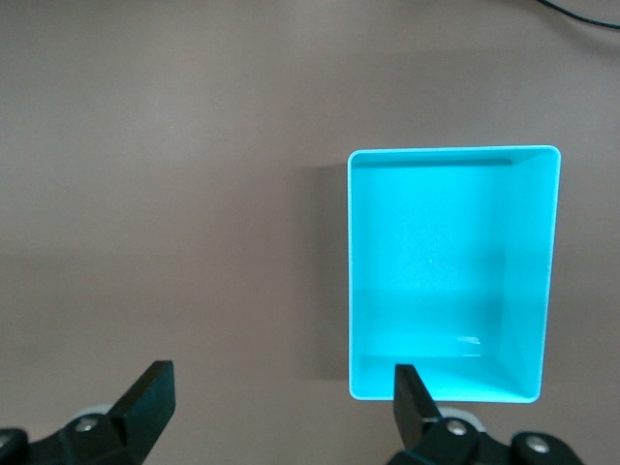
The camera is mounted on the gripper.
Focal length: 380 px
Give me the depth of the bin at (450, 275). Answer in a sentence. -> The camera is separated from the bin at (450, 275) by 21.9 inches.
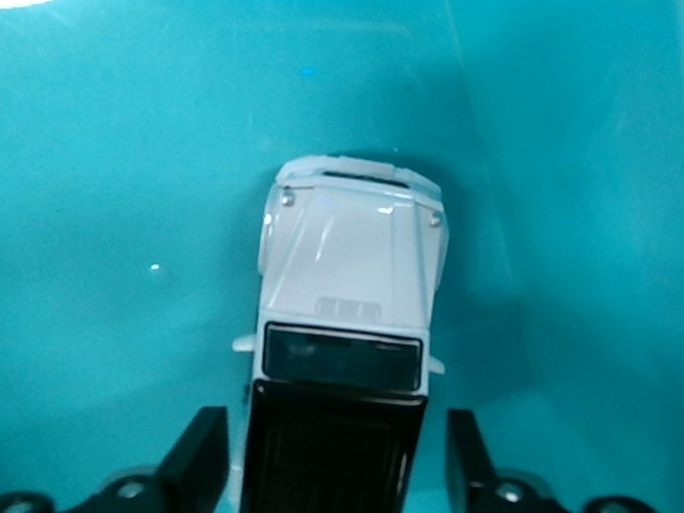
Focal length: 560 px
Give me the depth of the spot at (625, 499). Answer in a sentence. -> The camera is separated from the spot at (625, 499) by 4.2 inches.
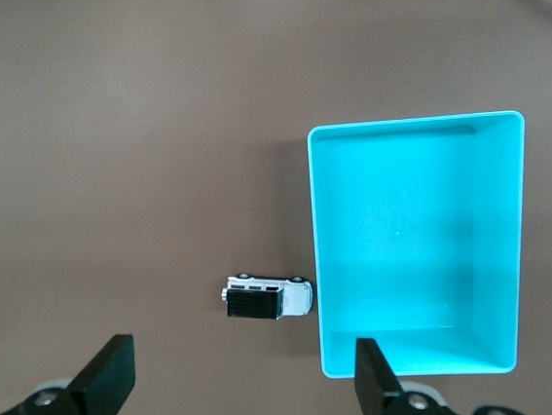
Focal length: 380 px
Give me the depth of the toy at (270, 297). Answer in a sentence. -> The camera is separated from the toy at (270, 297) by 20.8 inches.
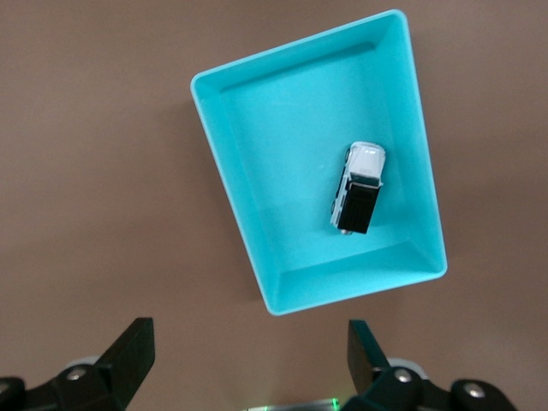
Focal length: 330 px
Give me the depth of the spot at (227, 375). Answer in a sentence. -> The camera is separated from the spot at (227, 375) by 23.8 inches.
